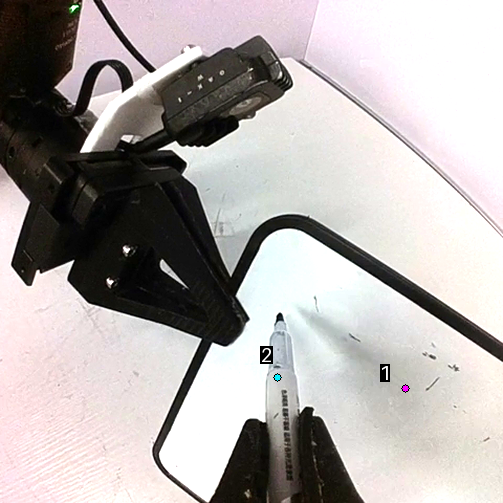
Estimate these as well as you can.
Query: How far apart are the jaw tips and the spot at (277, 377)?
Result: 1.8 centimetres from the fingertips.
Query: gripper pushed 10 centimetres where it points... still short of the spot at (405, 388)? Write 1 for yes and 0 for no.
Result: 0
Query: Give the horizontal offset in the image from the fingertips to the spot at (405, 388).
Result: Around 5.1 centimetres right.
